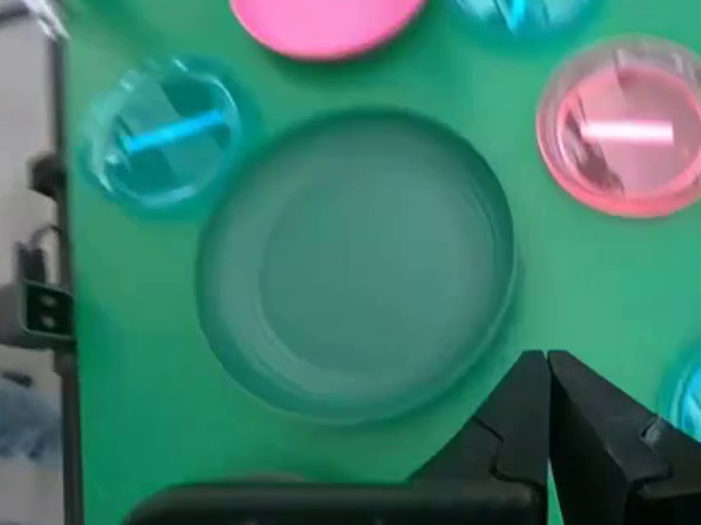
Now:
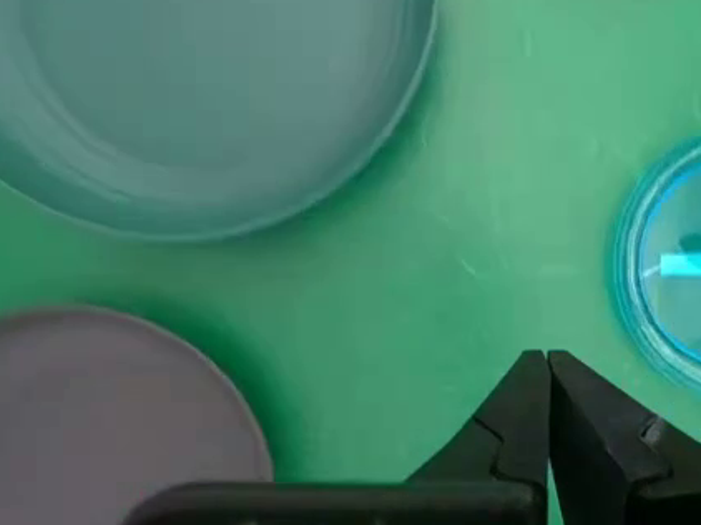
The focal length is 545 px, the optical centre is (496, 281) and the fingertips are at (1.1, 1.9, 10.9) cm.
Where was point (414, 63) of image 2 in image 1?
[503, 292]
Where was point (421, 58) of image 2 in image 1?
[508, 289]
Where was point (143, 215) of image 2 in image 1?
[317, 405]
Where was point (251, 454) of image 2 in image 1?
out of view
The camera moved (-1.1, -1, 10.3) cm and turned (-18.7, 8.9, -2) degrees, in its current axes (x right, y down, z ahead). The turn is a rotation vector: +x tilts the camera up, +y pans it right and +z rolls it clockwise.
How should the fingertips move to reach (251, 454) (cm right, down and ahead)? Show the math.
In image 1: out of view, so can't triangulate
Estimated depth ~ 26.9 cm
Right of the camera = (x - centre x) * depth / focal length = (251 - 496) * 26.9 / 545 = -12.1 cm
Down from the camera = (y - centre y) * depth / focal length = (454 - 281) * 26.9 / 545 = 8.5 cm
From the fingertips = (right, down, depth) - fingertips = (-12.1, 8.5, 26.9) - (1.1, 1.9, 10.9) = (-13.2, 6.6, 16.0) cm
Would closing now pinch that exact spot? no
